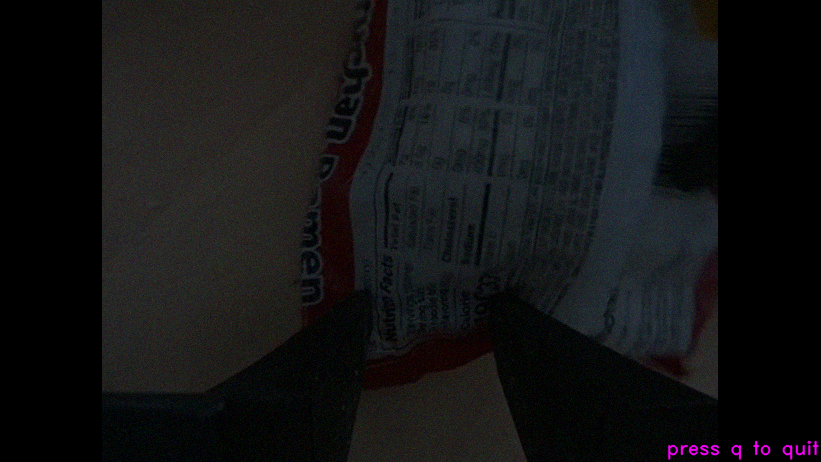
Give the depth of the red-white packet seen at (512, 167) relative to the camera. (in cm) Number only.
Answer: 9.9
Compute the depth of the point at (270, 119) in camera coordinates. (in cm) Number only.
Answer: 10.6
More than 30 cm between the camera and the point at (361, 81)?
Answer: no
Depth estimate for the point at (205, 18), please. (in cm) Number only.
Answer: 10.6
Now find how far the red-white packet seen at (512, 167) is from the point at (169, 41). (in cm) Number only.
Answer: 9.1
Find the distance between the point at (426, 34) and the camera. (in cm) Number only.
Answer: 10.5
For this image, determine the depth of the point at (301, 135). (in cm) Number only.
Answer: 10.7
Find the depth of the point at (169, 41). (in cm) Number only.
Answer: 10.2
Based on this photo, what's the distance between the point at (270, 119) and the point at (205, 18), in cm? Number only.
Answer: 3.2
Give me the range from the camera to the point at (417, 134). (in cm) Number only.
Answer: 10.2
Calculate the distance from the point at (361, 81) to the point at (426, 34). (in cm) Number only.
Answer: 2.0
